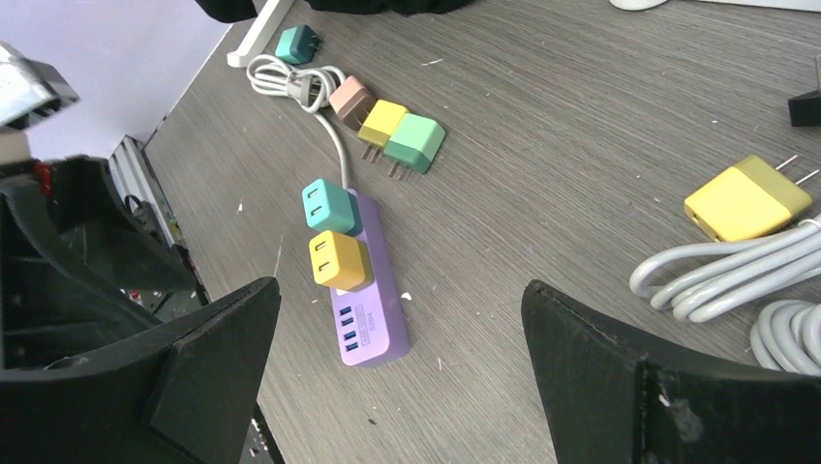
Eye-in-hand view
If y increases upward from the bottom of the image, is the y of the teal plug seen at (329, 205) minus the y of the purple power strip positive or negative?
positive
Which of right or left would make the claim 'the yellow plug seen at (339, 259) isn't on the gripper's ___' the truth, judging by the camera view?
right
